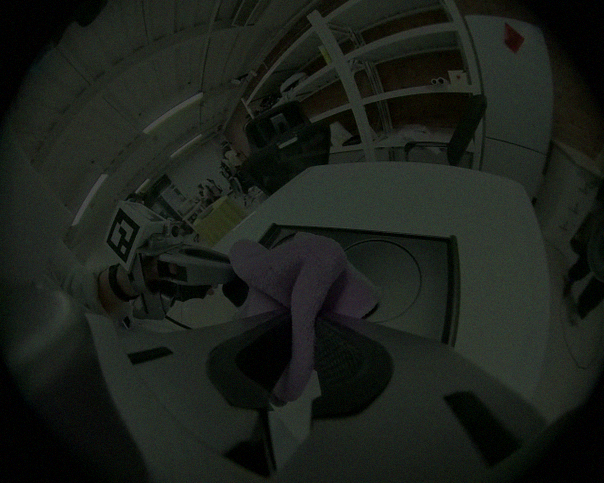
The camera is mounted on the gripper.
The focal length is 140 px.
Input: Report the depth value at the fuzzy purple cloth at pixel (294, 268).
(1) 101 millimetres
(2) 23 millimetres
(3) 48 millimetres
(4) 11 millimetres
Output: 1
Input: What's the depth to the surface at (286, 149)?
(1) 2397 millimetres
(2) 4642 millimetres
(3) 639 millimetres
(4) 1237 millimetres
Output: 3
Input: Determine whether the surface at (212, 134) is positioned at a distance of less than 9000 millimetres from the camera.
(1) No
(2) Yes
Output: 2
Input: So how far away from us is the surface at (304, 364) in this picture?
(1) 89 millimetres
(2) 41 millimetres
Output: 1
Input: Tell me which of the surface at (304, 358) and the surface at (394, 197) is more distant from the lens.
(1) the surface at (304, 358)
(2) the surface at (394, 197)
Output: 2
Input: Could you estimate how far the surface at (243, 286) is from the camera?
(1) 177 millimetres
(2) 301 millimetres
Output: 1
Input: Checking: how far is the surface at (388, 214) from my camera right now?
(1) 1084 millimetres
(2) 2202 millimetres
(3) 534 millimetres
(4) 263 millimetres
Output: 4
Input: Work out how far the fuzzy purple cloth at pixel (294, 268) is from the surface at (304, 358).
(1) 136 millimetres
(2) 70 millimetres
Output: 2
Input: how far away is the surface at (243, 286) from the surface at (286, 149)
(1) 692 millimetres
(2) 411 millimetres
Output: 1
